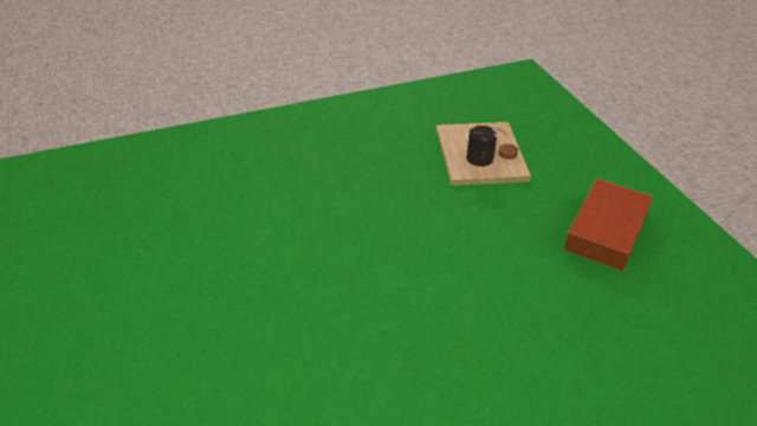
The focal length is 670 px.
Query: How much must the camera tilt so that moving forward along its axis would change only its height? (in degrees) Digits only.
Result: 49
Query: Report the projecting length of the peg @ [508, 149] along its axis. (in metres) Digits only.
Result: 0.010
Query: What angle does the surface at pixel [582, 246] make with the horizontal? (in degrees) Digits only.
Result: 90
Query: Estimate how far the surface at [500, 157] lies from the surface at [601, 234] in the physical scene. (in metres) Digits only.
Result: 0.240
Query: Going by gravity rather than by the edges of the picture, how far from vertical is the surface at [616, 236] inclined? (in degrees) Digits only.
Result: 90
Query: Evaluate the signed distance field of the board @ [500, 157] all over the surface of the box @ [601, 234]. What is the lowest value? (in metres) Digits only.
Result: 0.098
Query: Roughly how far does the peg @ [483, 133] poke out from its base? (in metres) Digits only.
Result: 0.051
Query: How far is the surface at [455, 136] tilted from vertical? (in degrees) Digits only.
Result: 90
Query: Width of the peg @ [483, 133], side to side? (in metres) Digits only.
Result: 0.046
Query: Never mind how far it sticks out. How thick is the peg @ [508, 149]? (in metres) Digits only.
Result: 0.032
